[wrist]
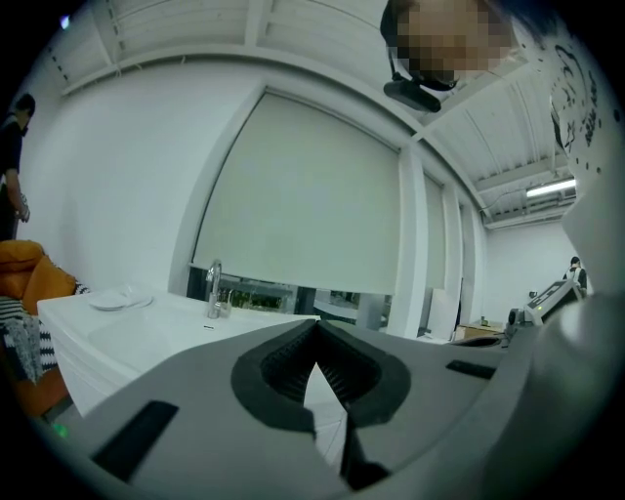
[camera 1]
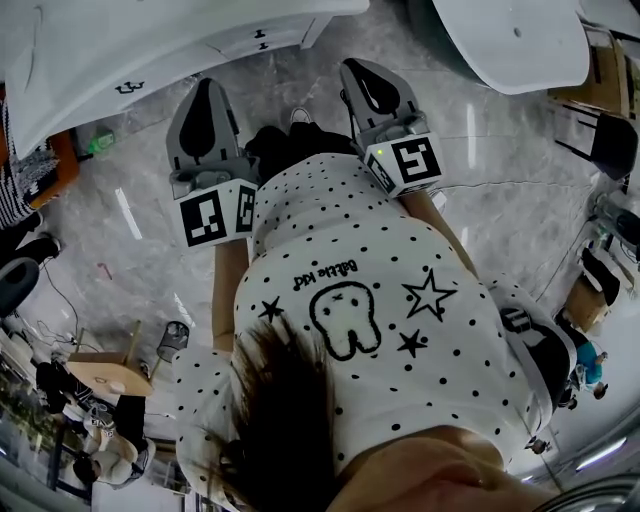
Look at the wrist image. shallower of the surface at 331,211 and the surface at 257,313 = surface at 257,313
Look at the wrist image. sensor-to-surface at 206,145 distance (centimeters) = 59
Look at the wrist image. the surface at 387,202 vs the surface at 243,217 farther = surface at 387,202
